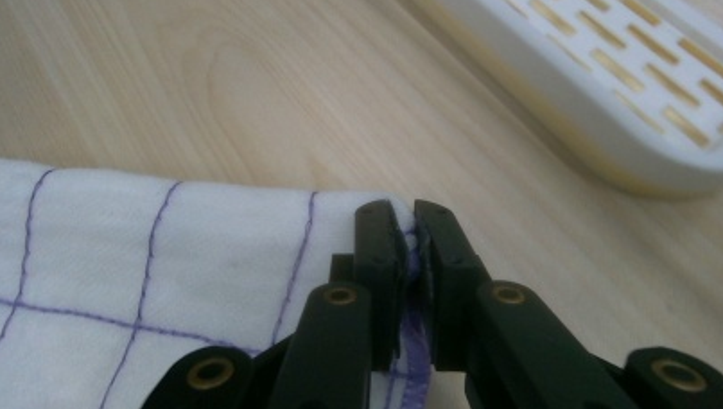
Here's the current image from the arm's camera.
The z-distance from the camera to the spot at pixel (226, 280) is 11 centimeters.
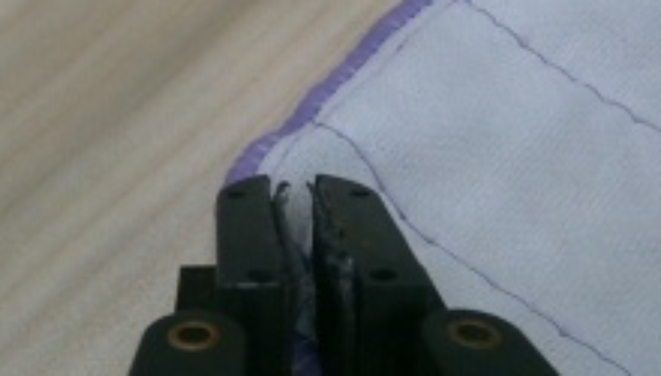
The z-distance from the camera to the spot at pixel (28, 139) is 12 centimeters.
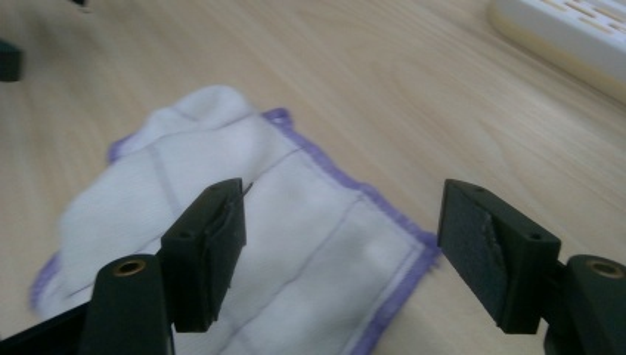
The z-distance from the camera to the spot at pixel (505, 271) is 7 centimeters.
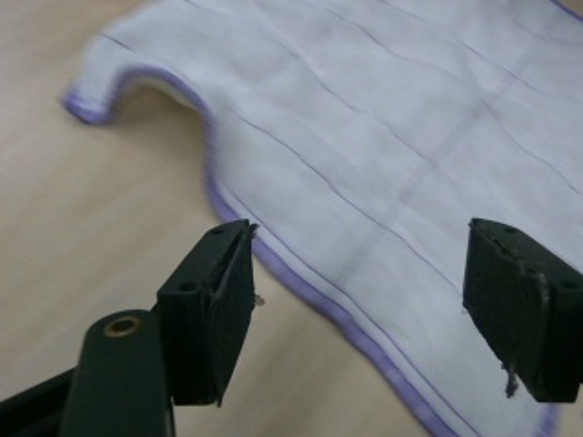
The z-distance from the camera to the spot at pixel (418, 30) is 22 centimeters.
